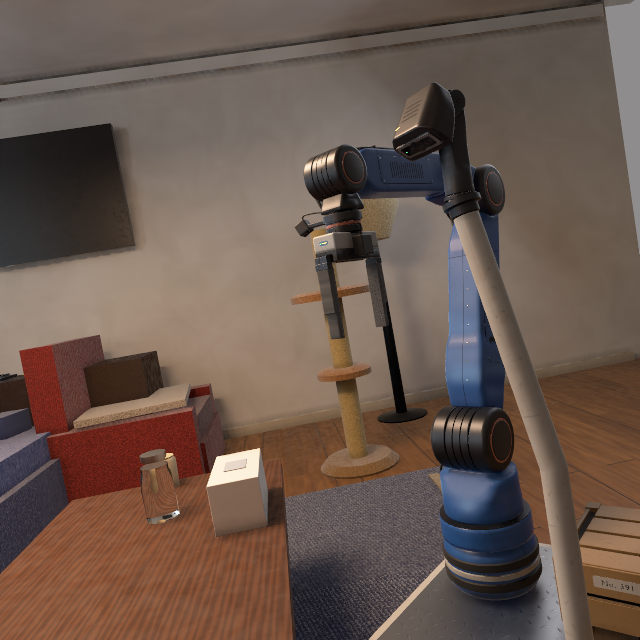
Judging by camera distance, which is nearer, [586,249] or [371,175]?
[371,175]

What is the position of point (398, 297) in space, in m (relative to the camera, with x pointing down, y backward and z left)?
(-0.174, -4.248, -0.607)

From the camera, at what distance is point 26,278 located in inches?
157.14

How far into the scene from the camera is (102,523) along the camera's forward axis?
159.7 centimetres

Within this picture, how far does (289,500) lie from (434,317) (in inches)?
83.32

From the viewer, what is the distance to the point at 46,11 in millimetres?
3161

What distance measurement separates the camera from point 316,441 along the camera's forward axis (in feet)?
11.93

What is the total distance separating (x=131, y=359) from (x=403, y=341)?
201.4cm

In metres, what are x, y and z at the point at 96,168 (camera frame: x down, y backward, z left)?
(-1.081, -3.919, 1.595)

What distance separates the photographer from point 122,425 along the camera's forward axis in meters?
2.94

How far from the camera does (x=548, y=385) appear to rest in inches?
159.58

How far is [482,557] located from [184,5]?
11.370 ft

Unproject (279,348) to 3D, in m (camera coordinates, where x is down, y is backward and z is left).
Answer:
(0.217, -4.179, 0.308)

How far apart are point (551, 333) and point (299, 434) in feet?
7.10

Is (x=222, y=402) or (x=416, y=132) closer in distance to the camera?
(x=416, y=132)

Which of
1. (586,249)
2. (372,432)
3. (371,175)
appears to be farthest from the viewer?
(586,249)

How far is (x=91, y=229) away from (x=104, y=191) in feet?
0.94

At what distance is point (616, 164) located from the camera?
4.37m

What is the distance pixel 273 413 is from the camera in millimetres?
4195

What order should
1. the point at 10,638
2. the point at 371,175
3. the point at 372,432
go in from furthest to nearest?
the point at 372,432
the point at 10,638
the point at 371,175

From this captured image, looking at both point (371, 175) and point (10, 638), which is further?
point (10, 638)

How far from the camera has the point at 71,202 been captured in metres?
3.91

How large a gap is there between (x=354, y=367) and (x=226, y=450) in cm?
139.0
